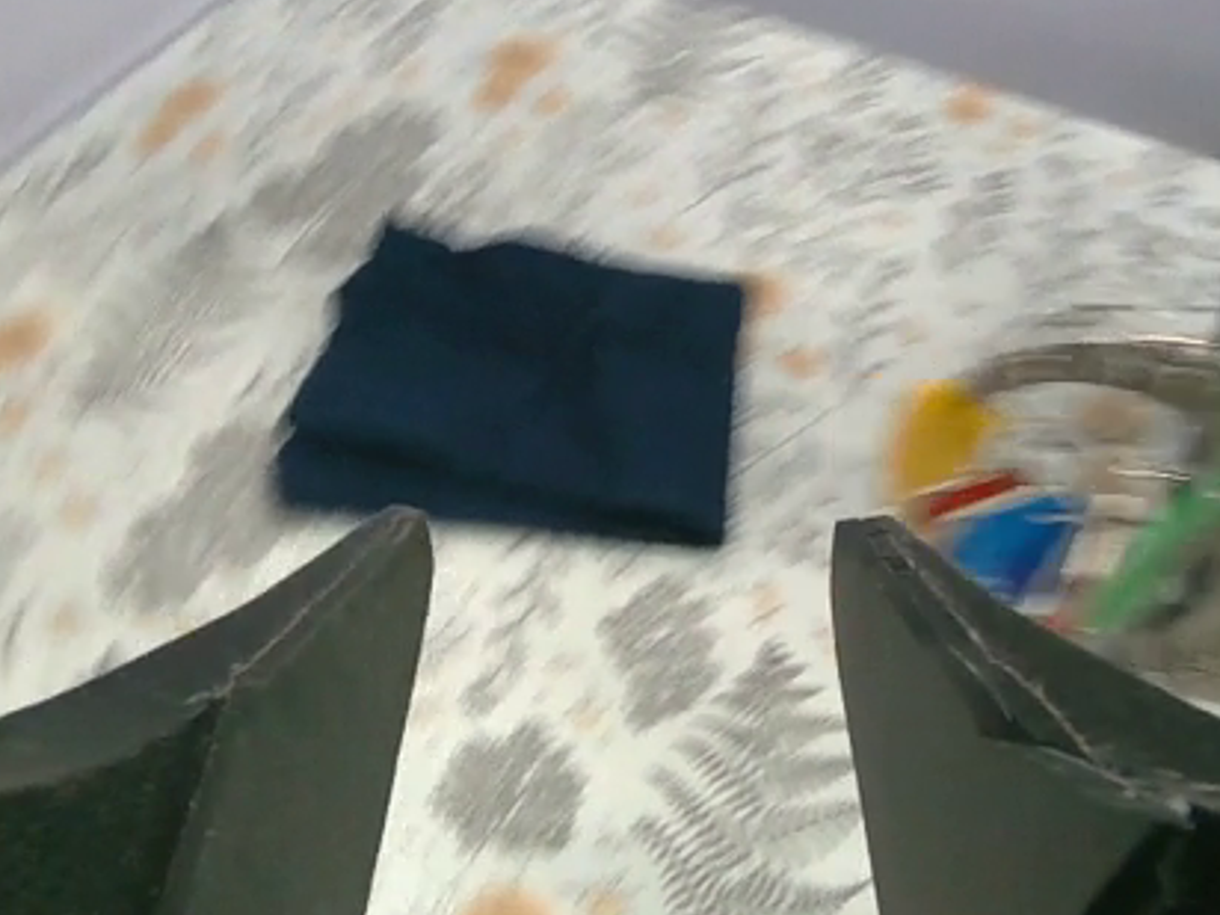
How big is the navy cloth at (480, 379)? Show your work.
Physical size ≈ 20.8 cm
Endpoints: (318, 364), (731, 403)
Size in pixels = √((731 - 318)² + (403 - 364)²) = 415 px
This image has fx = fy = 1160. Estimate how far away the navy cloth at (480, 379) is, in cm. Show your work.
Depth = focal length × physical size / size in pixels = 1160 × 20.8 / 415 = 58.1 cm
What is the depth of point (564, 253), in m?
0.602
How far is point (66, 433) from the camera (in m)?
0.592
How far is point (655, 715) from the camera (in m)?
0.500
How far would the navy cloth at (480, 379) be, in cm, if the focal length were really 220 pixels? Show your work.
Depth = focal length × physical size / size in pixels = 220 × 20.8 / 415 = 11.0 cm
